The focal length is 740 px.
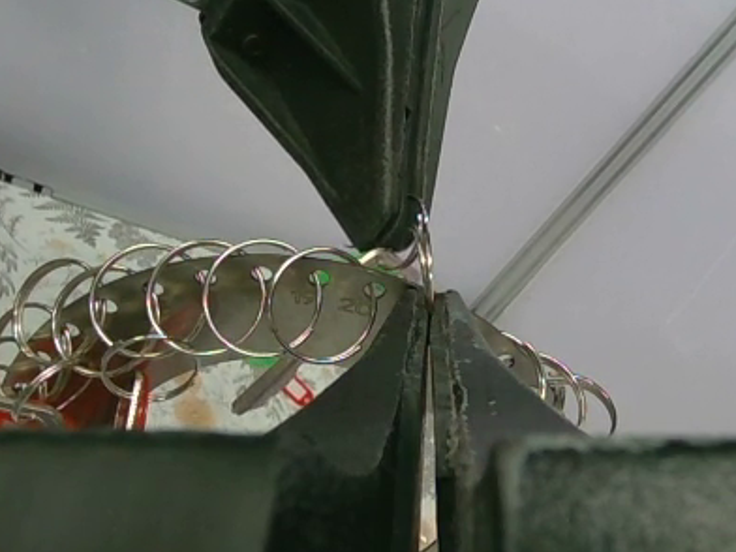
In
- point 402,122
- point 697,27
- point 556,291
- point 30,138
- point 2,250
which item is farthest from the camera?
point 556,291

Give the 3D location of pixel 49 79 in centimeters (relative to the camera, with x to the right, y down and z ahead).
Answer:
(-32.6, -20.2, 76.9)

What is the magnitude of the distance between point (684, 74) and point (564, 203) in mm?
241

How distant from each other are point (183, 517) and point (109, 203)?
0.903 metres

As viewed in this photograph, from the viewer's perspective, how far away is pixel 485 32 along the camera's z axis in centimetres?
83.3

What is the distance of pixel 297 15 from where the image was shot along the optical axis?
0.178 metres

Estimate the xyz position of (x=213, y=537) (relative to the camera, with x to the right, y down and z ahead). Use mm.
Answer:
(-7, 11, 33)

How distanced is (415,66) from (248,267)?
6.1cm

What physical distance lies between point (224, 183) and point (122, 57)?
0.626 feet

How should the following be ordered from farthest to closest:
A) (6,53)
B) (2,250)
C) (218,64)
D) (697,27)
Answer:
(697,27), (6,53), (2,250), (218,64)

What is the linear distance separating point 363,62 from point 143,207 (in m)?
0.779

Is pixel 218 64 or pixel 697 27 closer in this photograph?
pixel 218 64

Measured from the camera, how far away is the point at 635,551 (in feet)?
0.102

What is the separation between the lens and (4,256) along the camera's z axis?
686 millimetres

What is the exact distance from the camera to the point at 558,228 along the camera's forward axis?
3.425 feet

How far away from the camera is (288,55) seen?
0.187 m

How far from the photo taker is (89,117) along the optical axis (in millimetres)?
806

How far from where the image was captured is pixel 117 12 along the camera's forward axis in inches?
28.89

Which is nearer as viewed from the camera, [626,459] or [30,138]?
[626,459]

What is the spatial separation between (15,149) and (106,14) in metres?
0.188

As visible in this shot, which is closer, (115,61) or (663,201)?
(115,61)

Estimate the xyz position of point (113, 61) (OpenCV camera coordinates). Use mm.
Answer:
(-262, -223, 768)

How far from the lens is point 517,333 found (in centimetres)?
108.9
